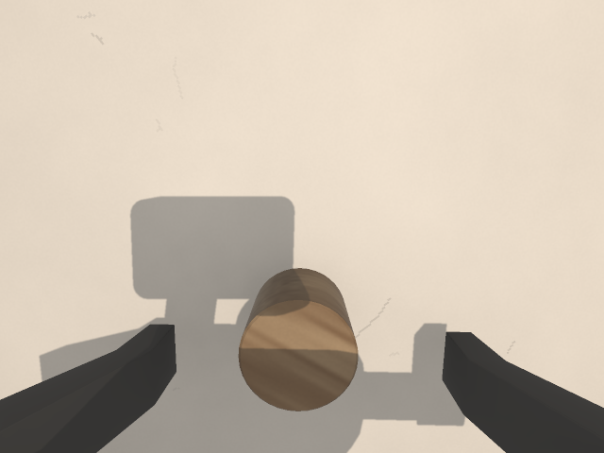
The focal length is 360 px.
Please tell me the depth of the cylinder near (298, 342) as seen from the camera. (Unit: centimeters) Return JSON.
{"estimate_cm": 8.9}
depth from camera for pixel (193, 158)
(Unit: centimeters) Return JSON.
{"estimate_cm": 11.1}
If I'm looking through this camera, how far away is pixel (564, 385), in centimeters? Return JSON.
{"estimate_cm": 12.3}
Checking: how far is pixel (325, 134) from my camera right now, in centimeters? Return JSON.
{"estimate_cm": 11.0}
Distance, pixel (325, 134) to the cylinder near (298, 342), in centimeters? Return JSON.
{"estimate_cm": 6.1}
